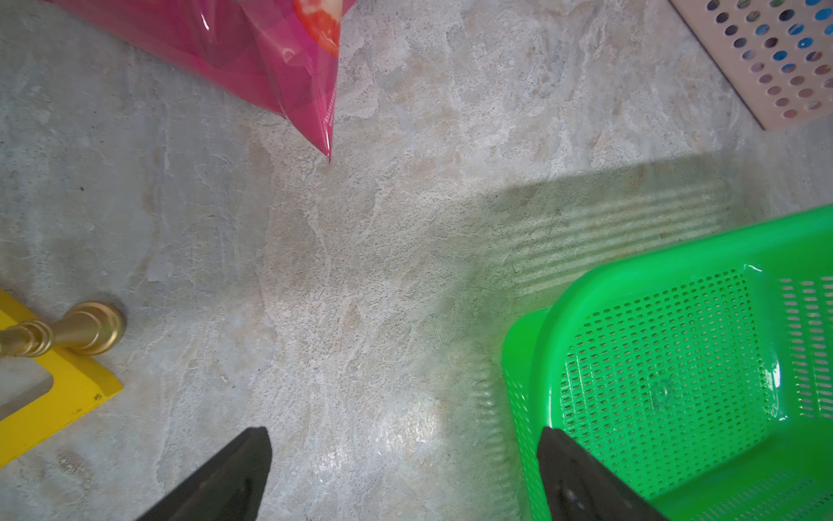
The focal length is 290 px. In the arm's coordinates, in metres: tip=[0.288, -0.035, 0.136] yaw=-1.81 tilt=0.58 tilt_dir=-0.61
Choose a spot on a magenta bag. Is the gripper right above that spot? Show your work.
Magenta bag: at (258, 46)
Where the gripper would land: (368, 355)
Offset right in the picture ≈ -0.059 m
Offset up in the picture ≈ 0.147 m
Picture right, in the arm's axes = (cos(yaw), sin(yaw)) = (cos(-1.81), sin(-1.81)) = (-0.237, -0.972)
Picture up, in the arm's axes = (-sin(yaw), cos(yaw)) = (0.972, -0.237)
Move = offset right · picture right + offset up · picture up = -0.059 · (-0.237, -0.972) + 0.147 · (0.972, -0.237) = (0.157, 0.023) m
Goal = tip + move = (0.288, -0.035) + (0.157, 0.023) = (0.445, -0.012) m
Distance to move = √(0.157² + 0.023²) = 0.159 m
Lined up (within 0.02 m)? 0.159 ≥ 0.02, so no
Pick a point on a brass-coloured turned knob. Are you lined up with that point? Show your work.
Brass-coloured turned knob: at (88, 331)
Where the gripper would land: (368, 355)
Offset right in the picture ≈ -0.160 m
Offset up in the picture ≈ 0.024 m
Picture right, in the arm's axes = (cos(yaw), sin(yaw)) = (cos(-1.81), sin(-1.81)) = (-0.237, -0.972)
Picture up, in the arm's axes = (-sin(yaw), cos(yaw)) = (0.972, -0.237)
Move = offset right · picture right + offset up · picture up = -0.160 · (-0.237, -0.972) + 0.024 · (0.972, -0.237) = (0.061, 0.150) m
Goal = tip + move = (0.288, -0.035) + (0.061, 0.150) = (0.349, 0.115) m
Distance to move = √(0.061² + 0.150²) = 0.162 m
Lined up (within 0.02 m)? 0.162 ≥ 0.02, so no
